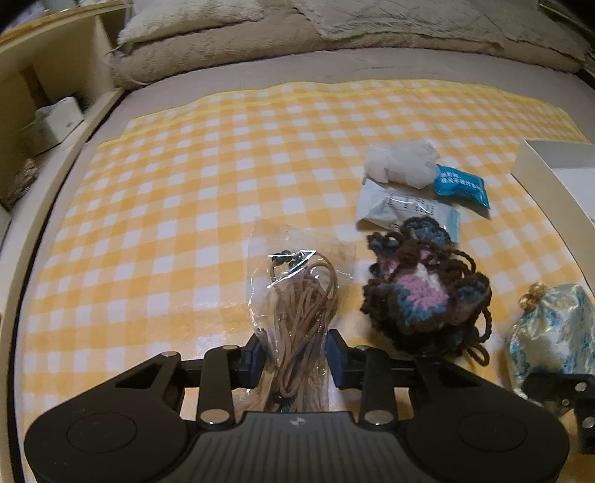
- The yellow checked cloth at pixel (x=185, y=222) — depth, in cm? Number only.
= 23.9
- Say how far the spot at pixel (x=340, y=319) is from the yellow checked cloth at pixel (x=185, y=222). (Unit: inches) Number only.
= 6.4
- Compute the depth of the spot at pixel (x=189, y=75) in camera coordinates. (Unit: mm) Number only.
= 505
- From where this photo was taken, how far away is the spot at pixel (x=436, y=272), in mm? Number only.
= 130
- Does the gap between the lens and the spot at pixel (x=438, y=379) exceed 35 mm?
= Yes.
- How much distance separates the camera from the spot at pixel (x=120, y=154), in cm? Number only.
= 32.4
